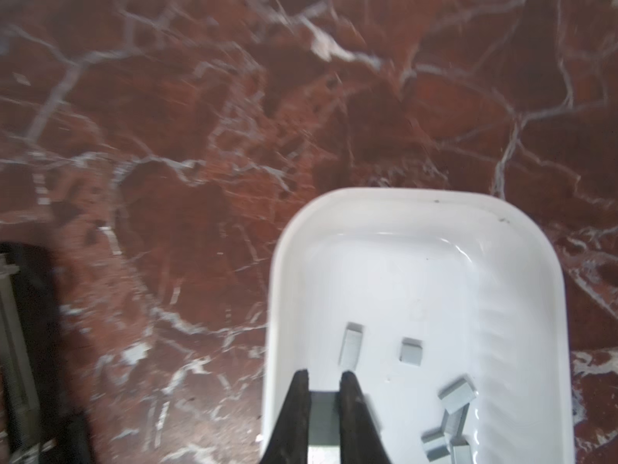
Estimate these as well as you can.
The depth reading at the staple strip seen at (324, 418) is 3 inches.
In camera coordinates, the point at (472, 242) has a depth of 7 inches.
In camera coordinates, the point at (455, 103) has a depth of 9 inches.
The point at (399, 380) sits 8 inches from the camera.
